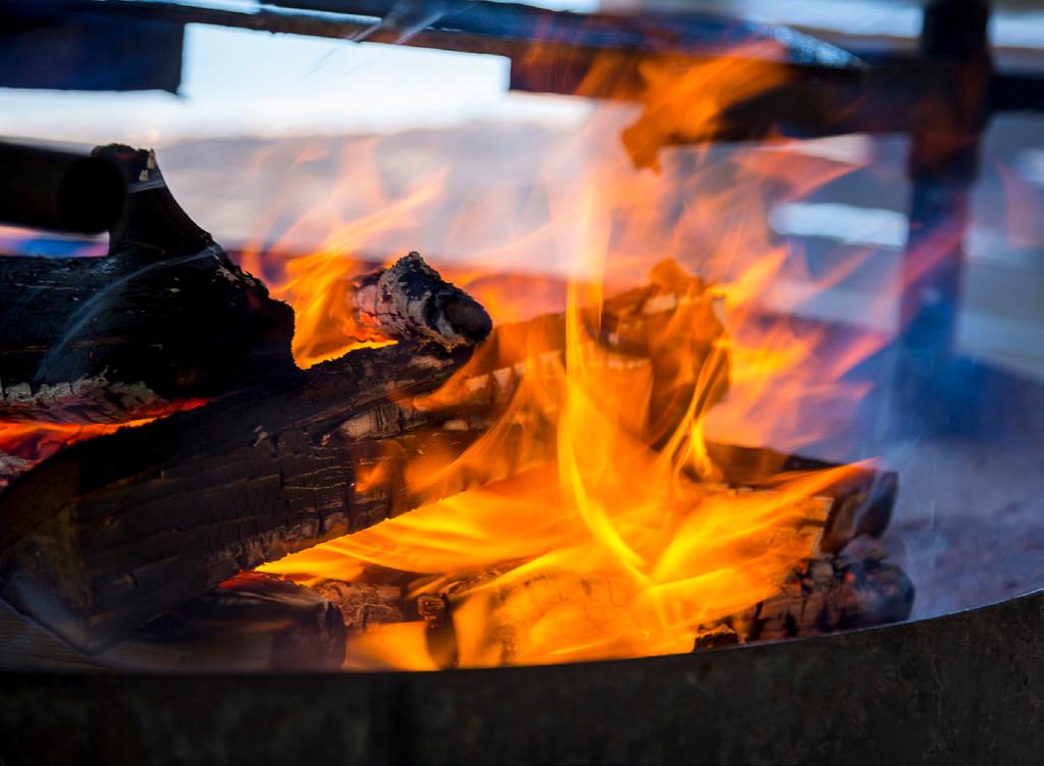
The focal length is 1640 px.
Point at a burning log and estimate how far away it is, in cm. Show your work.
Pixel: (609, 609)
Edges: (425, 618), (909, 597)
Apparent size = √((909 - 425)² + (618 - 597)²) = 484 px
Actual size ≈ 32.1 cm
Depth = focal length · actual size / apparent size = 1640 · 32.1 / 484 = 108.8 cm
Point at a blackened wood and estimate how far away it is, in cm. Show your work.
Pixel: (241, 631)
Edges: (100, 657), (343, 620)
Apparent size = √((343 - 100)² + (657 - 620)²) = 246 px
Actual size ≈ 14.5 cm
Depth = focal length · actual size / apparent size = 1640 · 14.5 / 246 = 96.7 cm
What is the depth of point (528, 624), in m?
1.064
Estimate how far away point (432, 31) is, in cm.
139.7
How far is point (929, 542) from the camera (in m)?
1.471
